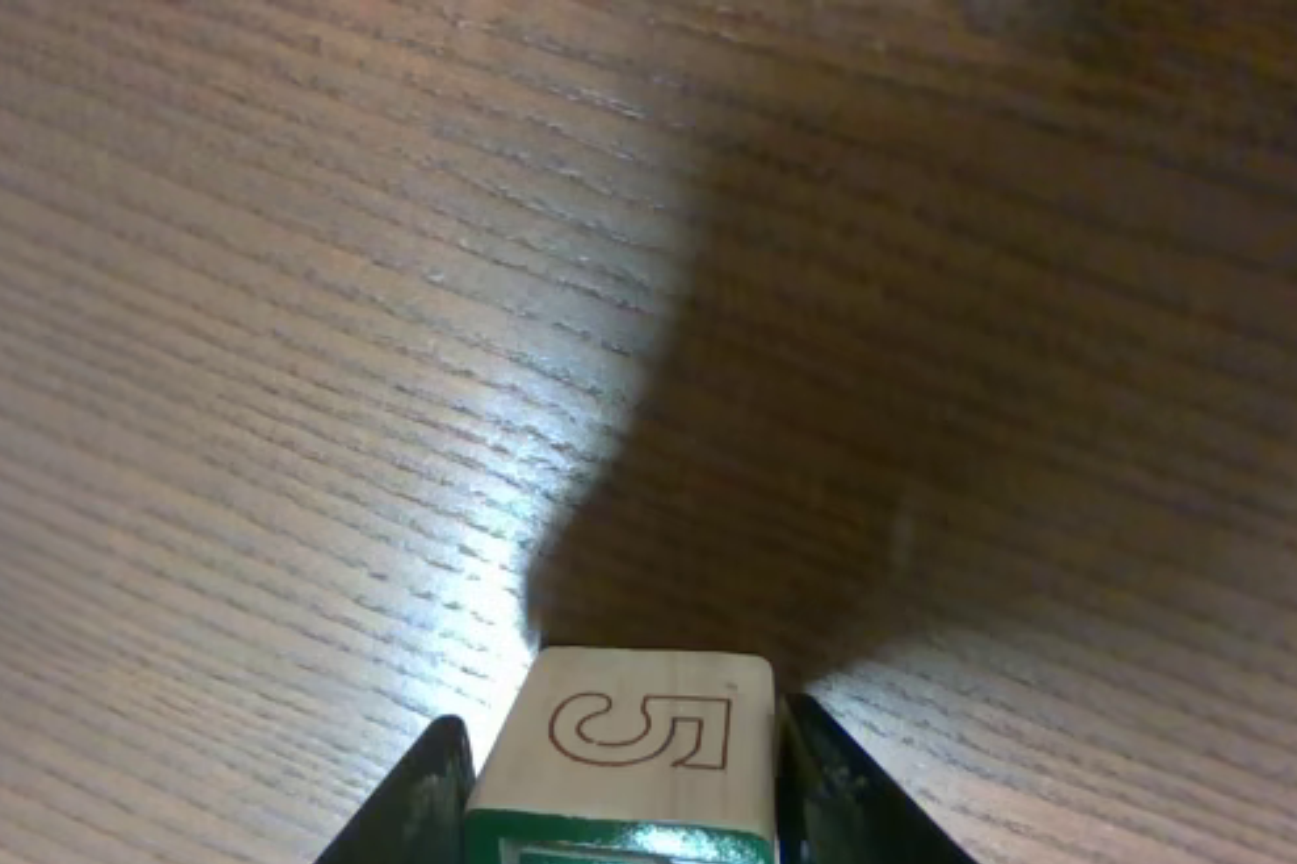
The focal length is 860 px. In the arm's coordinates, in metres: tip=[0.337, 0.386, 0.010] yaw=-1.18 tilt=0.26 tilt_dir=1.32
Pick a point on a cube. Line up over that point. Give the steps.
Cube: at (620, 812)
Spot straight below the gripper: (601, 781)
Gap right in the picture ≈ 0.005 m
Gap up in the picture ≈ 0.008 m (as if seen from straight overhead; perspective puts the point's pixel below the landing spot)
Picture right, in the arm's axes = (cos(yaw), sin(yaw)) = (cos(-1.18), sin(-1.18)) = (0.381, -0.925)
Picture up, in the arm's axes = (-sin(yaw), cos(yaw)) = (0.925, 0.381)
Move = gap right × picture right + gap up × picture up = 0.005 × (0.381, -0.925) + 0.008 × (0.925, 0.381) = (0.009, -0.002) m
New position = tip + move = (0.337, 0.386) + (0.009, -0.002) = (0.346, 0.384) m
Distance to move = √(0.009² + (-0.002)²) = 0.009 m
Lined up already (within 0.02 m)? 0.009 < 0.02, so yes
